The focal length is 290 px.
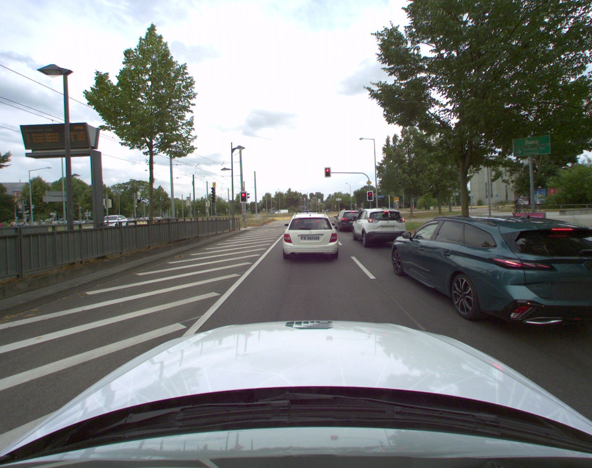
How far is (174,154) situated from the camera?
11.0 meters

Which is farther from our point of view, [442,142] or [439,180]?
[439,180]

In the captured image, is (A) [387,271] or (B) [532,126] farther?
(B) [532,126]

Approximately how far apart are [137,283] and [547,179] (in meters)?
62.0

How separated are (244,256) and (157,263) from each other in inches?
103

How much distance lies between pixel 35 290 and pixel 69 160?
9.60 feet

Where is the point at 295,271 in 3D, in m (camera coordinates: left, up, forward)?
(0.01, -1.00, 7.99)

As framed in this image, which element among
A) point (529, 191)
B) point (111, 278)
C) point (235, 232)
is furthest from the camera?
point (529, 191)

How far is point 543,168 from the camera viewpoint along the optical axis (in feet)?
156

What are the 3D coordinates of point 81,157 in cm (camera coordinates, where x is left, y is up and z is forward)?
(566, 202, 767)

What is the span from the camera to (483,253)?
370 cm

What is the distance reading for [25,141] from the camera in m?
7.45

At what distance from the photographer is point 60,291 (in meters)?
5.52

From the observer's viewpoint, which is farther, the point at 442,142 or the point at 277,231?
the point at 277,231

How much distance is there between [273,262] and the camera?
8715 mm

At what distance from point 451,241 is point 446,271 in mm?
473

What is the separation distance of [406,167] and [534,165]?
3356 centimetres

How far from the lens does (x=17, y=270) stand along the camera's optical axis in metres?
5.44

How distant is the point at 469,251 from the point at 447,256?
1.78ft

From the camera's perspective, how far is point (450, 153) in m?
10.9

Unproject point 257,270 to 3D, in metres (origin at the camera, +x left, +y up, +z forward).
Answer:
(0.99, -0.92, 7.67)

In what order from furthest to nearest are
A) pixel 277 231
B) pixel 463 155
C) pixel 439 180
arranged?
pixel 439 180, pixel 277 231, pixel 463 155

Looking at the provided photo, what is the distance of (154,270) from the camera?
789 cm
